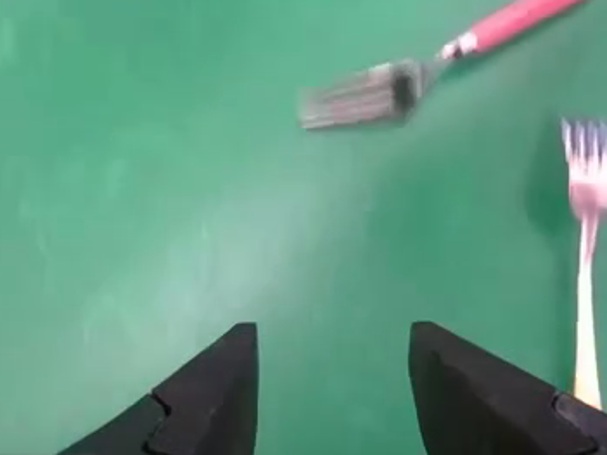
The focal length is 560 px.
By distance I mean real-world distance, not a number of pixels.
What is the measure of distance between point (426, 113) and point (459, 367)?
0.230m

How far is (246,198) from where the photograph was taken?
0.898ft

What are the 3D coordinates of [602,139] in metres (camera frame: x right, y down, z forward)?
(0.151, -0.044, 0.290)

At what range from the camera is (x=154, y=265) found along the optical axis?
259 mm

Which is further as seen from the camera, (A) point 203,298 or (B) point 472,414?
(A) point 203,298

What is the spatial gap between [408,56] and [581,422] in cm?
26.6

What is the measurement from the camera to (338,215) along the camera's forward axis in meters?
0.274

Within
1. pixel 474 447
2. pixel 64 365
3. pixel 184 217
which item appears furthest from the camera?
pixel 184 217

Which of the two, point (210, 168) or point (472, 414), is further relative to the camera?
point (210, 168)

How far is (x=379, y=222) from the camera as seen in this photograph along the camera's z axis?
27.5 centimetres

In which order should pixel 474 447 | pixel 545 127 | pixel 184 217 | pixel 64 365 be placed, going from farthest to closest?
1. pixel 545 127
2. pixel 184 217
3. pixel 64 365
4. pixel 474 447

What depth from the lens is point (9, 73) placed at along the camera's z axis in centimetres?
28.6

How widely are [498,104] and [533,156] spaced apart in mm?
33

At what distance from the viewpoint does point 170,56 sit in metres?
0.295

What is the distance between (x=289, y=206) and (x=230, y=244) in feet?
0.112

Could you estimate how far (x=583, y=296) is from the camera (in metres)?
0.270

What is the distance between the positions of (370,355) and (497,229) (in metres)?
0.089

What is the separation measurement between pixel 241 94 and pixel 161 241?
0.087 meters

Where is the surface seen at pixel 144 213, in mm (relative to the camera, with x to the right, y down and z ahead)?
(-77, -7, 267)

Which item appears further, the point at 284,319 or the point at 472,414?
the point at 284,319

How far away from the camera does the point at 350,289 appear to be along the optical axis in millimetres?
263

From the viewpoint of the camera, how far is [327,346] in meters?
0.254

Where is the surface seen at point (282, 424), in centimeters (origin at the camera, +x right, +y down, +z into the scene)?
(-0.9, 8.6, 24.1)
